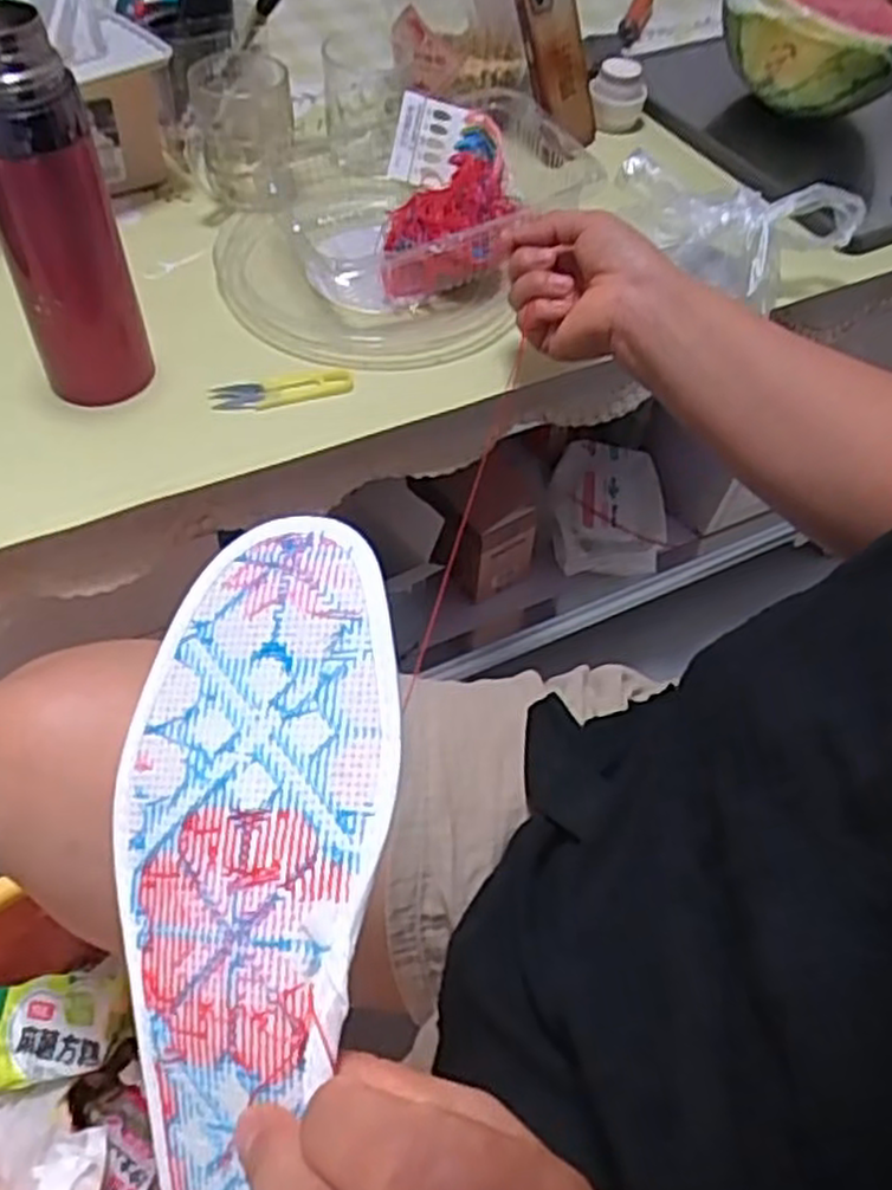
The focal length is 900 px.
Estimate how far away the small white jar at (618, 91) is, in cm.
85.2
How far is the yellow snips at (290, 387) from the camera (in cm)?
60.1
